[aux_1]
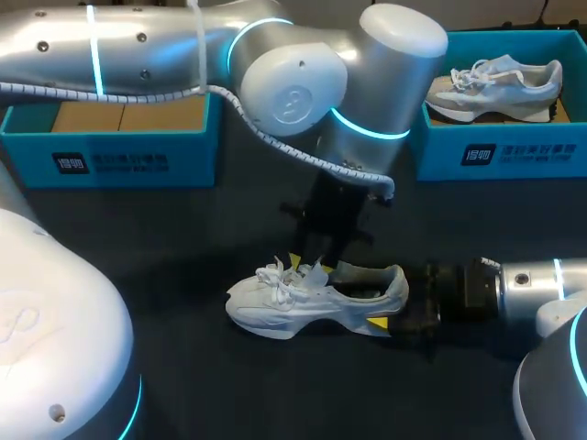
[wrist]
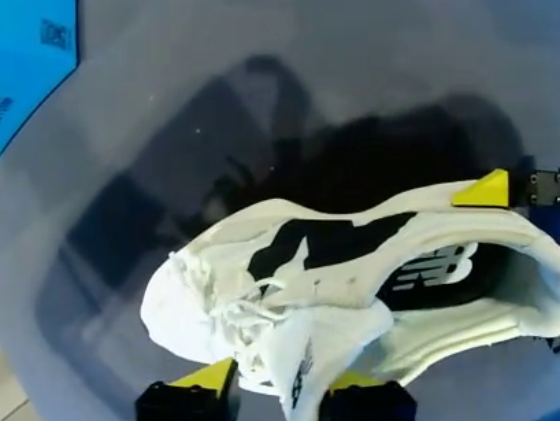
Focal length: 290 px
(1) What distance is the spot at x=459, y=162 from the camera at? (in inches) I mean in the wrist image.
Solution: The spot at x=459, y=162 has a depth from the camera of 7.4 inches.
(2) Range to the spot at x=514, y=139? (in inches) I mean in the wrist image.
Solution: Judging by eye, the spot at x=514, y=139 is 6.9 inches from the camera.
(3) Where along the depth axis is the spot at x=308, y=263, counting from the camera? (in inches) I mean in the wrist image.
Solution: The spot at x=308, y=263 appears at a camera distance of 5.3 inches.
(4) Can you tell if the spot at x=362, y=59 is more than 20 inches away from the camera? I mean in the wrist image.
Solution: Nope.
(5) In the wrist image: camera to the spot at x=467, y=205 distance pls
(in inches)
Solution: The camera depth at the spot at x=467, y=205 is 5.7 inches.
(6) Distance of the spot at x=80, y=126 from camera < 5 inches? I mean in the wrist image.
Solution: Nope.
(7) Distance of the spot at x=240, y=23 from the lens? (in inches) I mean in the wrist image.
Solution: The distance from the camera to the spot at x=240, y=23 is 8.2 inches.
